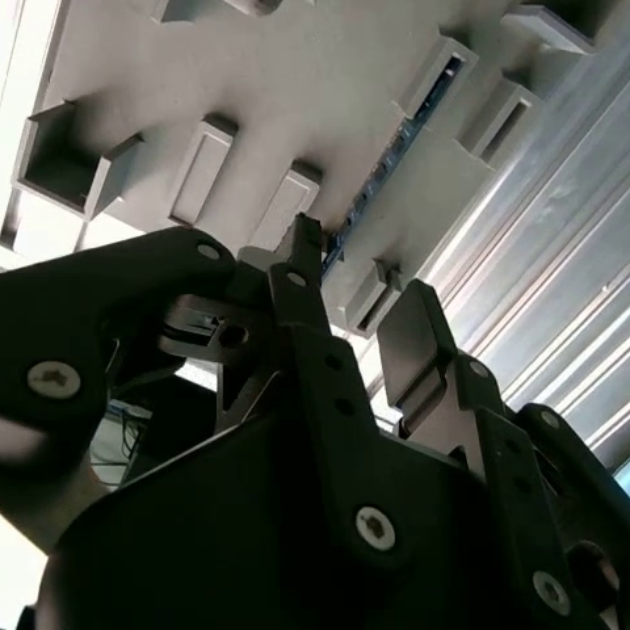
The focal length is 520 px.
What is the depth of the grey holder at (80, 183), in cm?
23.0
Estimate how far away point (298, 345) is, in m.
0.092
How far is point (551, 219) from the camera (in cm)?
28.0
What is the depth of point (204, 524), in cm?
6.4
